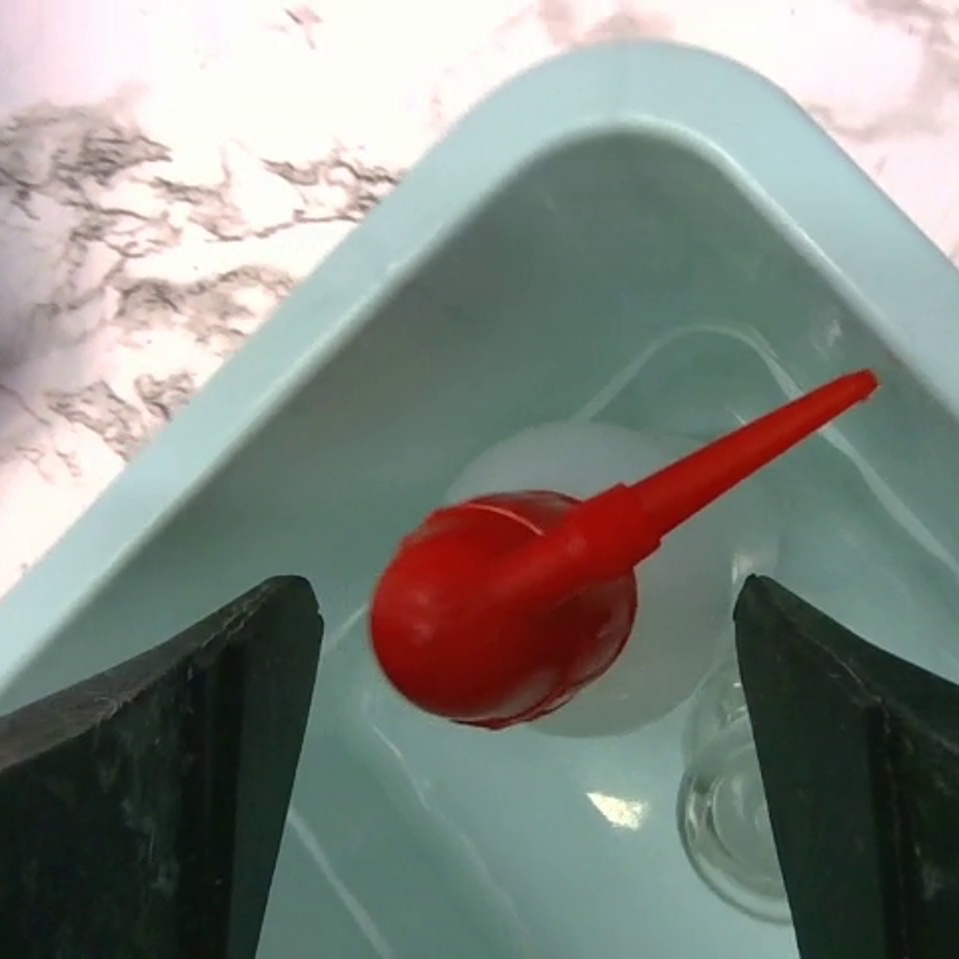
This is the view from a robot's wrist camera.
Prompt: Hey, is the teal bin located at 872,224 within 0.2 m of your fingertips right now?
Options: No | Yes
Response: Yes

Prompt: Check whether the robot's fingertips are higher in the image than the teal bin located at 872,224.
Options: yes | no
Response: no

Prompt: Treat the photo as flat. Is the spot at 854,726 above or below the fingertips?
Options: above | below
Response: below

